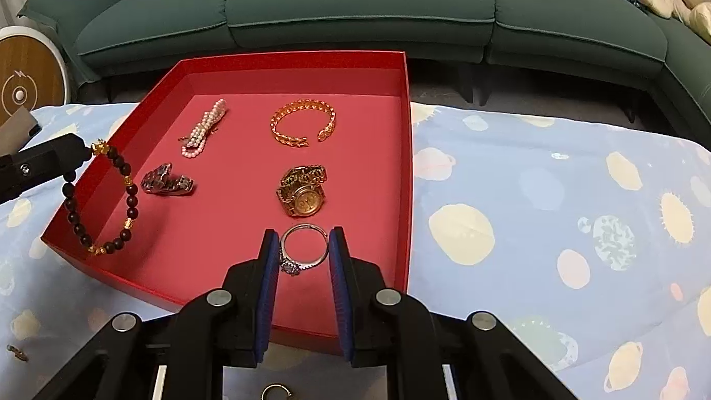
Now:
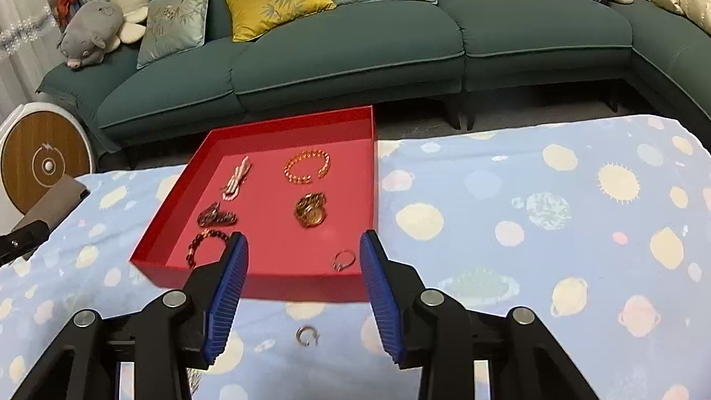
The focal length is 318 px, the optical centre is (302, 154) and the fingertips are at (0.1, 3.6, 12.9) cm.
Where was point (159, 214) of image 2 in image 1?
[90, 171]
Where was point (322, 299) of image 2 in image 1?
[304, 345]
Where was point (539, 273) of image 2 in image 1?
[602, 331]
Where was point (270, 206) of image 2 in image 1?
[244, 175]
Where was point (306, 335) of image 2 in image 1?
[276, 398]
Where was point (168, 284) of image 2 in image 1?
[92, 274]
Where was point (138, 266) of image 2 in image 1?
[51, 242]
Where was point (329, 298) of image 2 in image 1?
[315, 345]
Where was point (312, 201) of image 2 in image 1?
[306, 177]
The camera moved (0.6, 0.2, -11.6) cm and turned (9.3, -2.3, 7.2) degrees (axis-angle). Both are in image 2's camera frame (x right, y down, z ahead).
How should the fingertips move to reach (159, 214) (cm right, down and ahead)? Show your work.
Same point in image 1: (90, 171)
Lens distortion: too large to triangulate
Depth by eye ≈ 33.0 cm
Right of the camera ≈ -16.2 cm
Down from the camera ≈ 6.8 cm
From the fingertips = (right, down, depth) − fingertips = (-16.2, 6.8, 33.0) − (0.1, 3.6, 12.9) = (-16.3, 3.2, 20.1) cm
Is that point where the fingertips would close? no
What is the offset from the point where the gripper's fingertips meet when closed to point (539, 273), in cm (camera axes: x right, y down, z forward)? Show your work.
Same point in image 1: (602, 331)
Lens distortion: too large to triangulate
Depth by eye ≈ 19.6 cm
Right of the camera ≈ 19.7 cm
Down from the camera ≈ 9.9 cm
From the fingertips = (right, down, depth) − fingertips = (19.7, 9.9, 19.6) − (0.1, 3.6, 12.9) = (19.6, 6.3, 6.7) cm
Is that point where the fingertips would close? no
